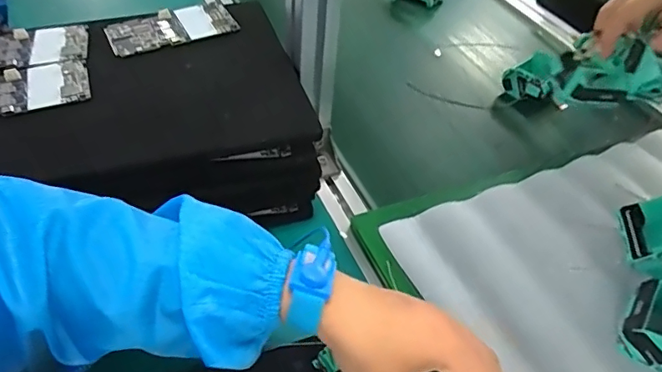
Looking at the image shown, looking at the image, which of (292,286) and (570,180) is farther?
(570,180)

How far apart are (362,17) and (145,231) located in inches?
28.62

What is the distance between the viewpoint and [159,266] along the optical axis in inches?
12.17

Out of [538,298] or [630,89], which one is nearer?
[538,298]

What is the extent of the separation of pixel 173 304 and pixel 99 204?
0.261ft

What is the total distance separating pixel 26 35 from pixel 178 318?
37.0cm

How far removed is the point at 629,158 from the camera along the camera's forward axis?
598 millimetres

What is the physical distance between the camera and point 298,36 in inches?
19.74

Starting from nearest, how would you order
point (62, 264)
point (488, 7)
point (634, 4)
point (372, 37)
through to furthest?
1. point (62, 264)
2. point (634, 4)
3. point (488, 7)
4. point (372, 37)

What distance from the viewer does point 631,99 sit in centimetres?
61.6

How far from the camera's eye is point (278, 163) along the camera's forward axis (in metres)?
0.457

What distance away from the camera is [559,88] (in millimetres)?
602

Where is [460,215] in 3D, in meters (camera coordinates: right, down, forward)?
(0.123, 0.029, 0.521)

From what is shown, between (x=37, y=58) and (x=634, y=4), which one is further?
(x=634, y=4)

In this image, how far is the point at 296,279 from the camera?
12.33 inches

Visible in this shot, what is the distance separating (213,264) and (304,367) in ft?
0.472

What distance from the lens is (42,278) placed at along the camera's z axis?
292 millimetres

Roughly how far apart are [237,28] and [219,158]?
0.578 ft

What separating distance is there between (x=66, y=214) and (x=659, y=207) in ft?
1.604

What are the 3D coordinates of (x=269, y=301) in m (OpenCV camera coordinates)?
(-0.038, 0.071, 0.313)

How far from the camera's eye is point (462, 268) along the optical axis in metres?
0.479

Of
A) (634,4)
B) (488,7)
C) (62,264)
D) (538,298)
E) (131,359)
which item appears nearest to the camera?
(62,264)

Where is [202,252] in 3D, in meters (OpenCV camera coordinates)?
(-0.078, 0.040, 0.310)
